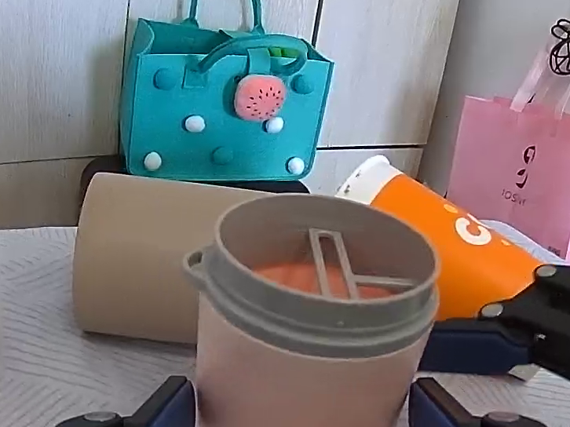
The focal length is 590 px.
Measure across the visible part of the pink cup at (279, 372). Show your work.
True size: about 5.6 cm
Opposite edges: (196, 372), (414, 372)
Size in pixels = 414 - 196 = 218 px
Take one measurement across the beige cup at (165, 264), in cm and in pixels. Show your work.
True size: about 7.2 cm
Opposite edges: (156, 339), (176, 182)
Size in pixels = sqrt((176 - 156)^2 + (339 - 182)^2) = 158 px
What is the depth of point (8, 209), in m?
0.905
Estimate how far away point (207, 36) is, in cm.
87.8
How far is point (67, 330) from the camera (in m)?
0.270
